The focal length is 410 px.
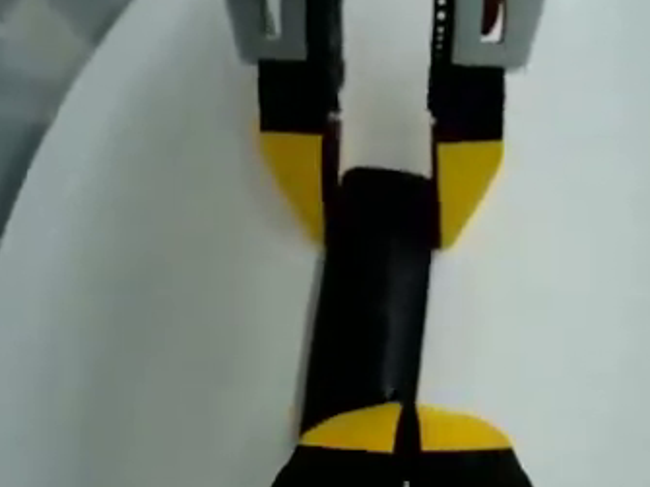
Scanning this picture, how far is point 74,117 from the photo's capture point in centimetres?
20.1

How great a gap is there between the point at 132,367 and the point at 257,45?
0.13 m

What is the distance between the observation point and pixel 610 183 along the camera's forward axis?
0.15 m

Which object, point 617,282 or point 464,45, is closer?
point 464,45

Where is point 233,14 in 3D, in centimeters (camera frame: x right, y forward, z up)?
(-3.0, 10.8, 6.7)

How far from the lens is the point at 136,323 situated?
16.2 cm

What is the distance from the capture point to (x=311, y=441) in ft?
0.28

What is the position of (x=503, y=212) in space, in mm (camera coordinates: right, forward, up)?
(73, 157, 12)

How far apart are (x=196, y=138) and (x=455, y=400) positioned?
0.16m

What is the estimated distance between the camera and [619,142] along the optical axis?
6.25 inches

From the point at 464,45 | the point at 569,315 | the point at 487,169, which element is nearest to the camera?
the point at 464,45

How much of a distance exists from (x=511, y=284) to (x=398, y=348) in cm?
5.3

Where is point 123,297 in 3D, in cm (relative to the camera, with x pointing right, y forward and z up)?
(-9.0, 16.6, -2.5)

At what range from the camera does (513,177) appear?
160 millimetres

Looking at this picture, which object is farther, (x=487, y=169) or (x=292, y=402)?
(x=292, y=402)

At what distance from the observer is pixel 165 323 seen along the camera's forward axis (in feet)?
0.53

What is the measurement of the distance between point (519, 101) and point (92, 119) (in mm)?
227

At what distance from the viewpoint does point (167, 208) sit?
175 mm

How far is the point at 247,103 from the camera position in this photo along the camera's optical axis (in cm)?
18.6

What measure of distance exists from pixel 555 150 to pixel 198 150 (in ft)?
0.54

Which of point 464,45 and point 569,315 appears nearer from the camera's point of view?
point 464,45

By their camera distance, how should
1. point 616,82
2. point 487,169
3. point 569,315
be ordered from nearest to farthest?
point 487,169 → point 569,315 → point 616,82

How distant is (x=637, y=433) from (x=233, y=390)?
0.540 feet
